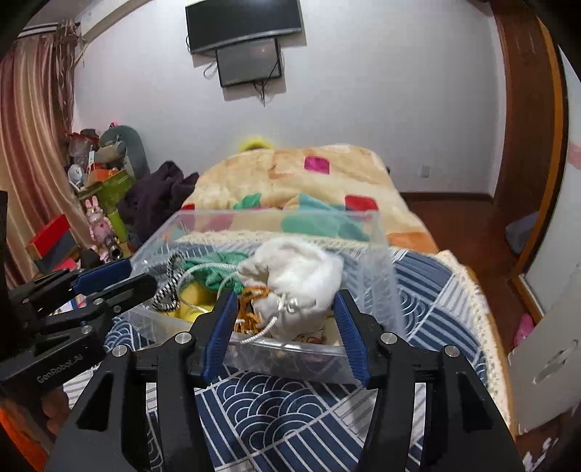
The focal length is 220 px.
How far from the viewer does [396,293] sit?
0.438 feet

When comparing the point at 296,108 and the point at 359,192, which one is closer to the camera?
the point at 359,192

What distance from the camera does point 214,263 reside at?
0.18 m

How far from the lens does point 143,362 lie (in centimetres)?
6.2

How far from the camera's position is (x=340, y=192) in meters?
0.57

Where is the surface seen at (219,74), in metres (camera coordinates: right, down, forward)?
(-0.402, -1.035, 1.065)

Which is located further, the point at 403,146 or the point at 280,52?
the point at 403,146

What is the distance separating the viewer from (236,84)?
1144mm

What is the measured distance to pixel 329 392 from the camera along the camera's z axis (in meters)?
0.15

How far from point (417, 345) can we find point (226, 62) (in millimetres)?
1536

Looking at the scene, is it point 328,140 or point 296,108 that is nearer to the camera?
point 296,108

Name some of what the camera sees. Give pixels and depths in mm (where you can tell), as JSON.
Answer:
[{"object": "clear plastic box", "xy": [381, 261]}, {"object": "white drawstring pouch", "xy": [298, 276], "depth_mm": 128}]

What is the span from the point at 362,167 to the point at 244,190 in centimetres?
39.0

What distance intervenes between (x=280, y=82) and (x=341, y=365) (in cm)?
149.1

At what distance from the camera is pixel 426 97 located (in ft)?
3.58

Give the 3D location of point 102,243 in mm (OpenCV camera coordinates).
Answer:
(-890, 8, 840)

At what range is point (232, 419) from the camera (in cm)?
13.3

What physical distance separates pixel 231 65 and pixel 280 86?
33.7 cm
